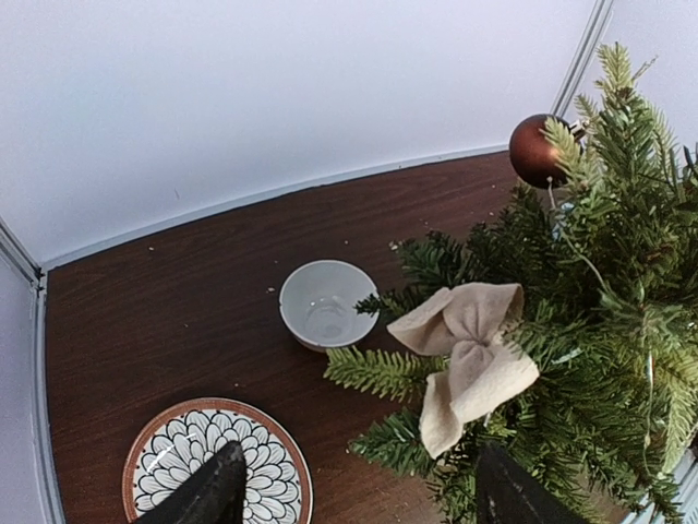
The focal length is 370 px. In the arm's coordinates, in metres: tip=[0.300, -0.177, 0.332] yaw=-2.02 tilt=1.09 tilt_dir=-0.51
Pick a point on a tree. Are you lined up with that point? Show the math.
Tree: at (602, 253)
Going straight down, the gripper lands at: (329, 503)
Offset right in the image ~ 0.097 m
Offset up in the image ~ 0.070 m
Image right, in the arm's axes = (cos(yaw), sin(yaw)) = (cos(-2.02), sin(-2.02)) = (-0.434, -0.901)
Image up, in the arm's axes = (-sin(yaw), cos(yaw)) = (0.901, -0.434)
Move = offset right * image right + offset up * image up = 0.097 * (-0.434, -0.901) + 0.070 * (0.901, -0.434) = (0.021, -0.118) m
New position = tip + move = (0.300, -0.177) + (0.021, -0.118) = (0.321, -0.295) m
Length of the move = sqrt(0.021**2 + (-0.118)**2) = 0.120 m
Lined up (within 0.02 m)? 0.120 >= 0.02, so no
